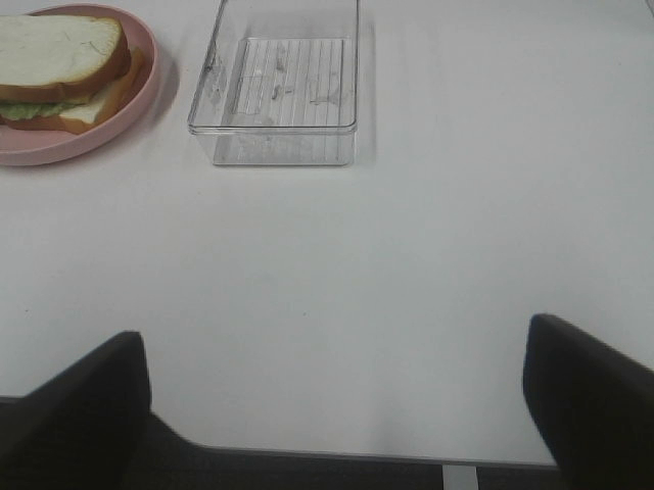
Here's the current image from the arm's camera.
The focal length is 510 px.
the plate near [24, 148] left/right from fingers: left 25.7 centimetres
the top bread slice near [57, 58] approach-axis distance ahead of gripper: 37.0 centimetres
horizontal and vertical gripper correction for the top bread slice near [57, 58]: left 22.4 centimetres, up 4.9 centimetres
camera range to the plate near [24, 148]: 45.0 centimetres
